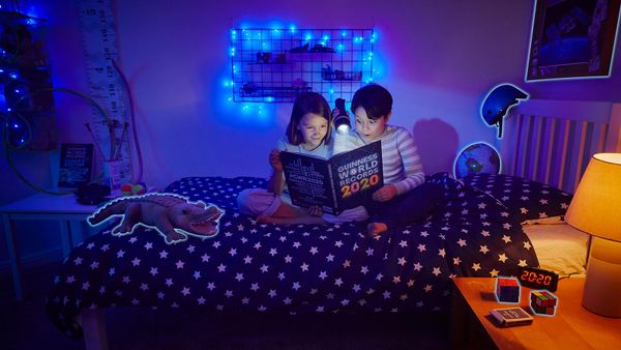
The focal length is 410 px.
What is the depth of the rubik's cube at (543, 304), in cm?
123.6
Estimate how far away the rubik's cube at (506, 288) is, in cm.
130.5
